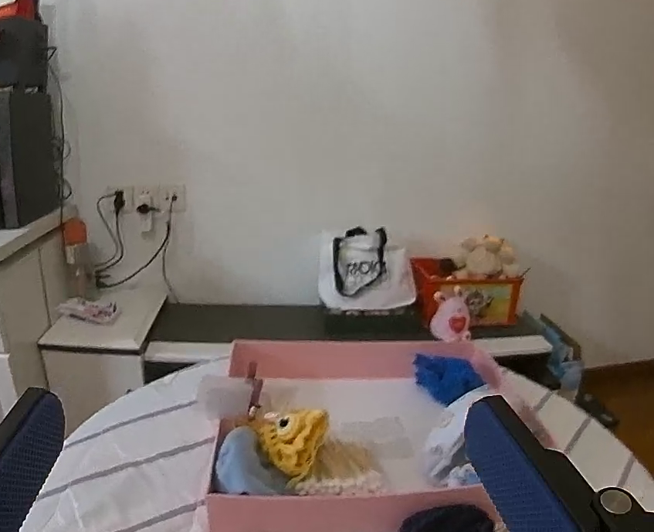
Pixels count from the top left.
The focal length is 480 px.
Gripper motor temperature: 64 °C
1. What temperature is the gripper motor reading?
The gripper motor is reading 64 °C.
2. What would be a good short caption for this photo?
Pink box of soft items on a striped tablecloth
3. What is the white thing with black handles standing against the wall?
It looks like a white bag with dark lettering on it.
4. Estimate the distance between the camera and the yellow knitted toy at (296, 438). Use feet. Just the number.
1.3
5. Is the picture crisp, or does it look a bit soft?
It looks a bit soft, with fine details smeared.
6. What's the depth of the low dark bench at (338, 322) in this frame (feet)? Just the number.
5.4
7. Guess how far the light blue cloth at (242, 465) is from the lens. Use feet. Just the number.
1.2
